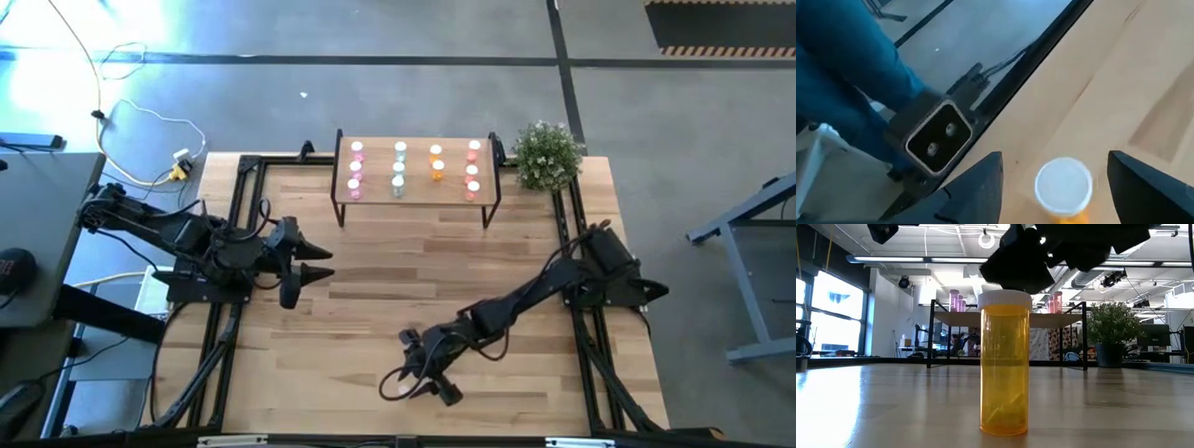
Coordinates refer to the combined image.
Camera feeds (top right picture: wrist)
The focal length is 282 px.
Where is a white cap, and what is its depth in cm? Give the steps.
Location: (1064, 185)
Edge pixels: (1034, 186), (1092, 186)
Apparent span = 1092 − 1034 = 58 px
Real span ≈ 2.6 cm
Depth = focal length × real span ÷ apparent span = 282 × 2.6 ÷ 58 = 12.6 cm
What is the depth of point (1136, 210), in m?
0.083
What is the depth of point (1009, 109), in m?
0.240
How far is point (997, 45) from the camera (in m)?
1.577
